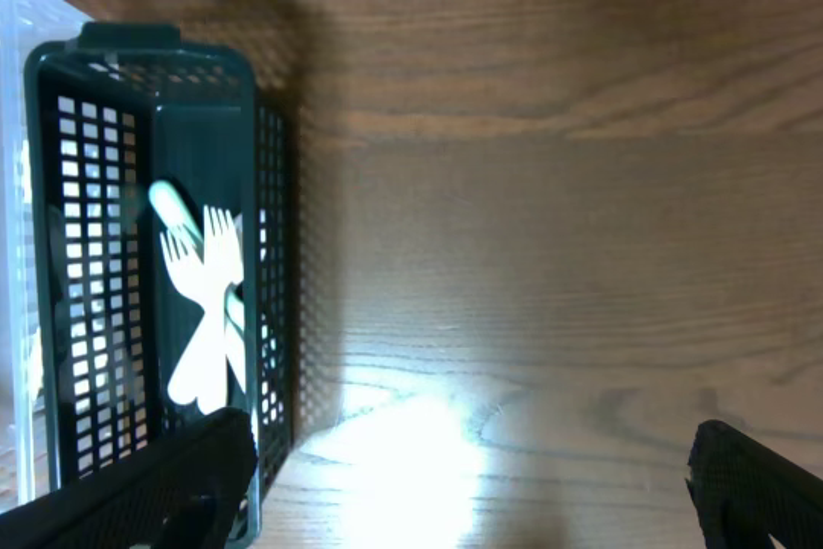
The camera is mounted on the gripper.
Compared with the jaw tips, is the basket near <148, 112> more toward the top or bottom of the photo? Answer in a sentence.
The basket near <148, 112> is nearer the top of the photo than the jaw tips.
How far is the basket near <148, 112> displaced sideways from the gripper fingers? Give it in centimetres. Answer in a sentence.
Lining my fingers up with the basket near <148, 112> takes a sideways move of 22.7 cm to the left.
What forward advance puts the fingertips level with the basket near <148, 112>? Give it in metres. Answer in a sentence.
Along the gripper's pointing direction, the basket near <148, 112> lies ahead of the fingertips by 0.287 m.
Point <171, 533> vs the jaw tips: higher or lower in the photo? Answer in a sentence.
In the photo, point <171, 533> appears lower than the jaw tips.
